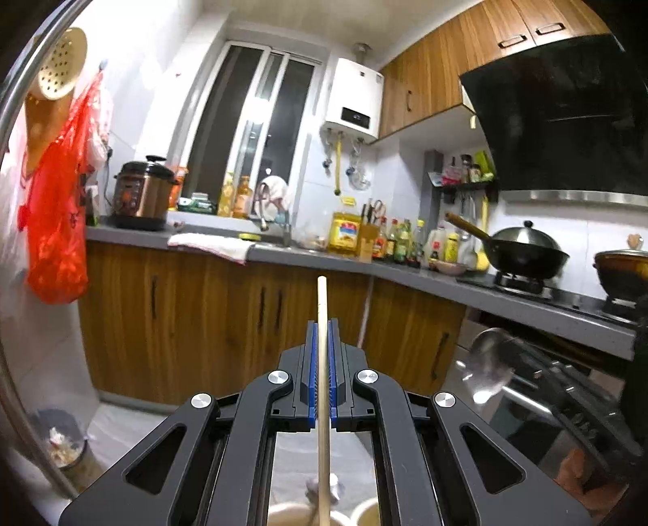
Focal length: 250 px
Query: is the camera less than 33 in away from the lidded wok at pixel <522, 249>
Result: Yes.
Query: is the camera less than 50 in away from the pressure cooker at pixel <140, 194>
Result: Yes.
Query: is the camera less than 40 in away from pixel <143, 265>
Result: Yes.
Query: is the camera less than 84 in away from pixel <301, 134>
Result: Yes.
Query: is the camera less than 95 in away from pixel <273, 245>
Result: Yes.
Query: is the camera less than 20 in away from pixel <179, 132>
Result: No.
